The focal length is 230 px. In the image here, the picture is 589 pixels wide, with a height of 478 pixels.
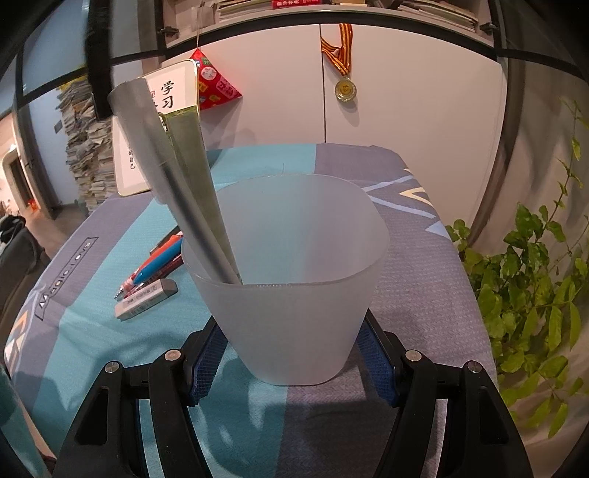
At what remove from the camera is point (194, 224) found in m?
0.061

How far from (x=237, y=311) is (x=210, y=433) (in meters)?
0.096

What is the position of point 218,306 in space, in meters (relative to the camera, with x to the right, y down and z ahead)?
(-0.024, 0.018, 0.069)

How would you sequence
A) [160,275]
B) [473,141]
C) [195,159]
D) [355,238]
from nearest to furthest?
[195,159]
[355,238]
[160,275]
[473,141]

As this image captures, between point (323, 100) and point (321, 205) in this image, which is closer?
point (321, 205)

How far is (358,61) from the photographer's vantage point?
0.401 m

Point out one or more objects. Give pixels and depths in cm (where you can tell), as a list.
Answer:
- eraser [145,299]: 15.8 cm
- plant [530,294]
- frosted cup [294,294]: 5.9 cm

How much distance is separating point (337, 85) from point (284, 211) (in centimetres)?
54.2

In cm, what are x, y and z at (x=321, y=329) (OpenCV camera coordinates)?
(1.0, 2.6, 7.3)

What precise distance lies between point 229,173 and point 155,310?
0.253 meters

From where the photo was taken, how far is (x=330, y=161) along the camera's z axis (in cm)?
35.2

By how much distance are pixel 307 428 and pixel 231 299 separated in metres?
0.094

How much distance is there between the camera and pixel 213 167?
14.72 inches

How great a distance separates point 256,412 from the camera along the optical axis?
10.5 centimetres

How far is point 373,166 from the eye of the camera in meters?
0.334

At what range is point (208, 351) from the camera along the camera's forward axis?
0.267 feet

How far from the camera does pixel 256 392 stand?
0.114m

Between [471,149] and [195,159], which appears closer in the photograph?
[195,159]
